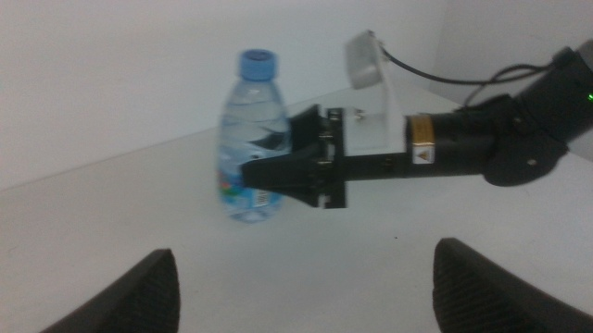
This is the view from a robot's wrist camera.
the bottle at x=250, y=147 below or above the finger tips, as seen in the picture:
above
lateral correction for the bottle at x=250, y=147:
left
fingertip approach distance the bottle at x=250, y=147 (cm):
23.1
